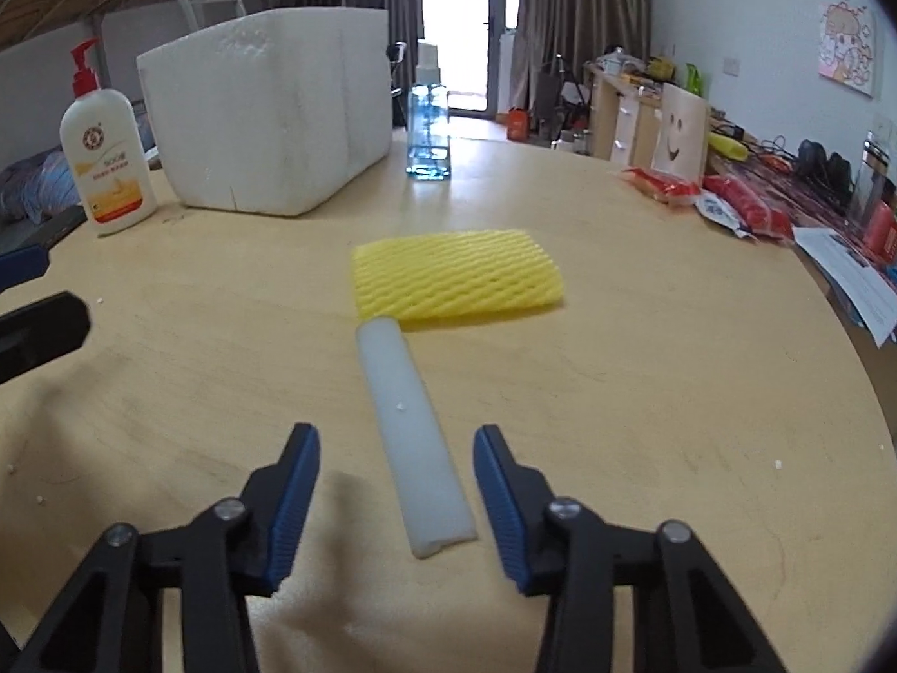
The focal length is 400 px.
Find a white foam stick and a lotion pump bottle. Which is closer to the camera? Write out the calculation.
White foam stick: pixel (417, 447), depth ~ 13.2 cm
Lotion pump bottle: pixel (104, 162), depth ~ 26.4 cm
Depths: 13.2 < 26.4
Closer: white foam stick
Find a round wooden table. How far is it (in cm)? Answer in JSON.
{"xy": [685, 408], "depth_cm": 14.7}
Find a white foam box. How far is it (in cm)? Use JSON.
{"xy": [273, 112], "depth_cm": 22.5}
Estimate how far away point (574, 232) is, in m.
0.260
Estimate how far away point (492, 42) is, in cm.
267.7
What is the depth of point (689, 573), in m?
0.050
